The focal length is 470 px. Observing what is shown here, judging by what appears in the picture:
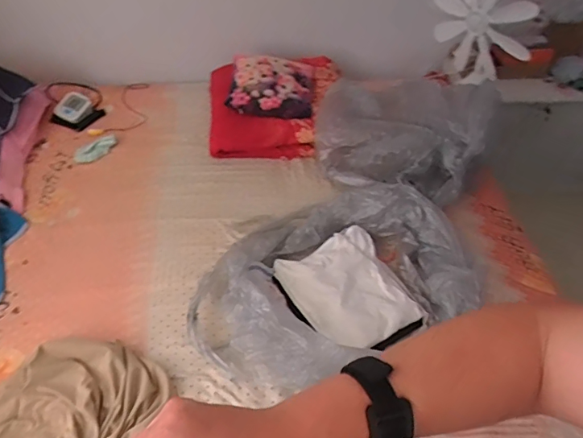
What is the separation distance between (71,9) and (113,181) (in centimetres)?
81.0

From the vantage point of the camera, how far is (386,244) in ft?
4.642

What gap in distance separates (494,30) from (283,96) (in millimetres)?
671

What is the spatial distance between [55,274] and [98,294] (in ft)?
0.478

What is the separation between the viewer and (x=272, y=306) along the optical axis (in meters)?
1.091

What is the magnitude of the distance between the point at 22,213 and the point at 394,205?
1.137 meters

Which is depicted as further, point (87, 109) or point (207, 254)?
point (87, 109)

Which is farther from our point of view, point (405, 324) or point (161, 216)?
point (161, 216)

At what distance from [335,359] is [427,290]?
361mm

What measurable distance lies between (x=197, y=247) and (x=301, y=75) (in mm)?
723

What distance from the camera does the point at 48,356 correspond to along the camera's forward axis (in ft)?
3.698

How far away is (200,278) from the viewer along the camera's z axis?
50.74 inches

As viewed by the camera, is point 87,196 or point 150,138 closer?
point 87,196

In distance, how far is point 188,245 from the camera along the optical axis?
4.602 feet

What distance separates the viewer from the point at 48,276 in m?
1.341

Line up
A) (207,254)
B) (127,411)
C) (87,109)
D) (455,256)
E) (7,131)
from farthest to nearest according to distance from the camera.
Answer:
(87,109) → (7,131) → (207,254) → (455,256) → (127,411)

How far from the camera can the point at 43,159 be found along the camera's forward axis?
1.598m

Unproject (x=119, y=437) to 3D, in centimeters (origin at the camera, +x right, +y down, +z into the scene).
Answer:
(-38.0, 48.3, 103.6)

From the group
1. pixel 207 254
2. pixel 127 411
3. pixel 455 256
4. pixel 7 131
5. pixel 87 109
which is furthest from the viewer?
pixel 87 109

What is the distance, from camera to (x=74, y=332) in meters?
1.246

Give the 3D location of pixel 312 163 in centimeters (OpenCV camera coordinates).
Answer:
(7.4, -19.1, 162.5)

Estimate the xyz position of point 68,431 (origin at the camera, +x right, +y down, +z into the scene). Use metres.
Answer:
(-0.488, 0.465, 1.023)

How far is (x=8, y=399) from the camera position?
1.075m
